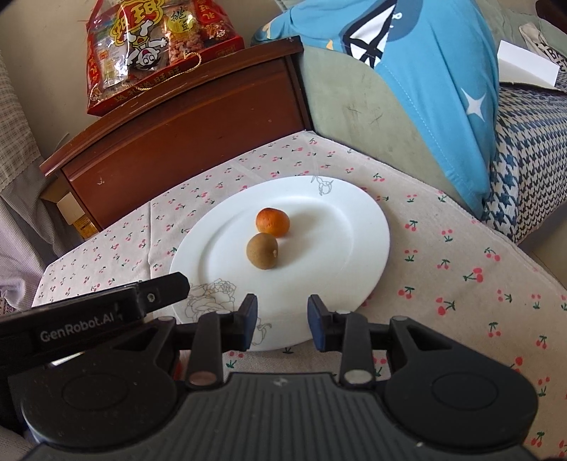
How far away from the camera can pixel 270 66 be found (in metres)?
0.357

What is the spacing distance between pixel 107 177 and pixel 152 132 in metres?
0.115

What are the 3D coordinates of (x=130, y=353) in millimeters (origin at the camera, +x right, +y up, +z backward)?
(-41, -32, -60)

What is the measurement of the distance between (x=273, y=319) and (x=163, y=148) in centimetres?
34.3

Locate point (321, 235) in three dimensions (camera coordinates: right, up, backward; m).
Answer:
(0.037, 0.003, -0.232)

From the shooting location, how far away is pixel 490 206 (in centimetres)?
21.3

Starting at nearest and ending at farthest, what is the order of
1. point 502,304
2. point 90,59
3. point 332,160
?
point 502,304 < point 332,160 < point 90,59

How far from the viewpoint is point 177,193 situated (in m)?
0.384

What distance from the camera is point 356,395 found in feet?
0.162

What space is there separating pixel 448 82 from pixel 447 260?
137 millimetres

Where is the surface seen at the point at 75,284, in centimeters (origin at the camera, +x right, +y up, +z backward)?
(-30.3, -6.8, -30.1)

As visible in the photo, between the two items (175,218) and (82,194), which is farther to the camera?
(82,194)

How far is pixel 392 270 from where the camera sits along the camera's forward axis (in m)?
0.187

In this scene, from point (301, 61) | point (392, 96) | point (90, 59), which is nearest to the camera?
point (392, 96)

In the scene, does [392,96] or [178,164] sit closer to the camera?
[392,96]

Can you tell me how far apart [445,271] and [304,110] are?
36.6cm

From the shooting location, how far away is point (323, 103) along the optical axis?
0.365 m

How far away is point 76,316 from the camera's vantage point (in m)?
0.070

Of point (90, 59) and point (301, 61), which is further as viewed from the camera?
point (90, 59)

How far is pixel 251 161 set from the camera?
1.281 ft

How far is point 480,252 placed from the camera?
16.5 cm

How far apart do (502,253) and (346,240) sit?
13.8 cm

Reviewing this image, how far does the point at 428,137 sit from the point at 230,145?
31.8 centimetres
